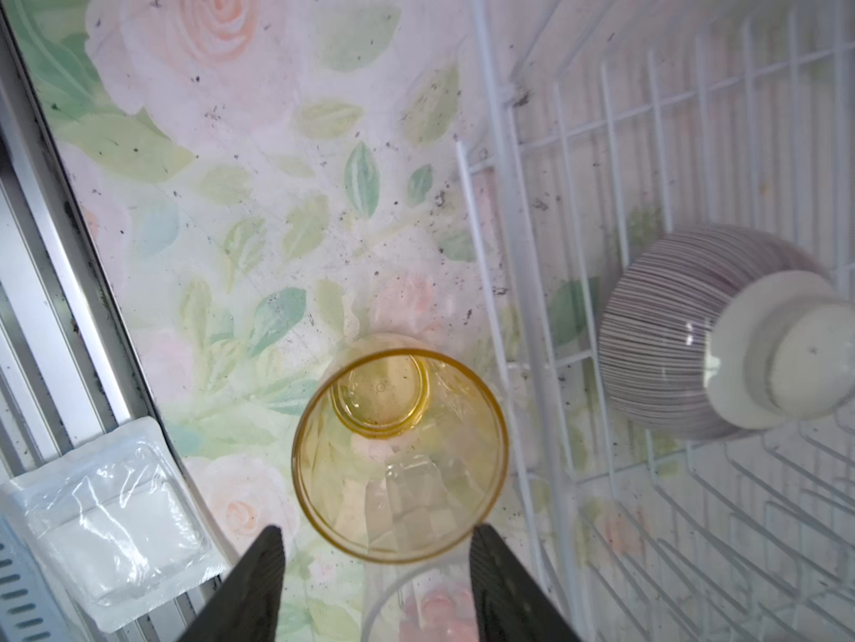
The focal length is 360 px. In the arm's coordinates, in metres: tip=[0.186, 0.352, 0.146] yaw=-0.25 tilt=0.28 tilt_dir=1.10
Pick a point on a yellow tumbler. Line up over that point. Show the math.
Yellow tumbler: at (398, 455)
Spot straight below the gripper: (360, 383)
Gap right in the picture ≈ 0.025 m
Gap up in the picture ≈ -0.047 m
Picture right, in the arm's axes = (cos(yaw), sin(yaw)) = (cos(-0.25), sin(-0.25)) = (0.969, -0.247)
Picture up, in the arm's axes = (-sin(yaw), cos(yaw)) = (0.247, 0.969)
Move = gap right × picture right + gap up × picture up = 0.025 × (0.969, -0.247) + (-0.047) × (0.247, 0.969) = (0.013, -0.052) m
Target = tip + move = (0.186, 0.352) + (0.013, -0.052) = (0.199, 0.300) m
Length of the move = √(0.013² + (-0.052)²) = 0.054 m
Already lined up (within 0.02 m)? 0.054 ≥ 0.02, so no
